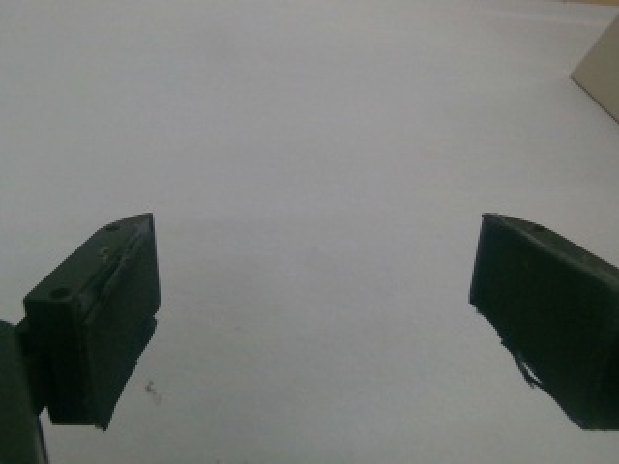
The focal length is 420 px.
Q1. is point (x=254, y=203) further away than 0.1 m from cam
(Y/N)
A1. Y

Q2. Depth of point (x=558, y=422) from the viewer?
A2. 0.167 m

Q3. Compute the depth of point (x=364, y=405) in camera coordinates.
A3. 0.152 m

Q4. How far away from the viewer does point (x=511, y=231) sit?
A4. 0.092 m

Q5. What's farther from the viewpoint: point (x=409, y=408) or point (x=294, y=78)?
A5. point (x=294, y=78)

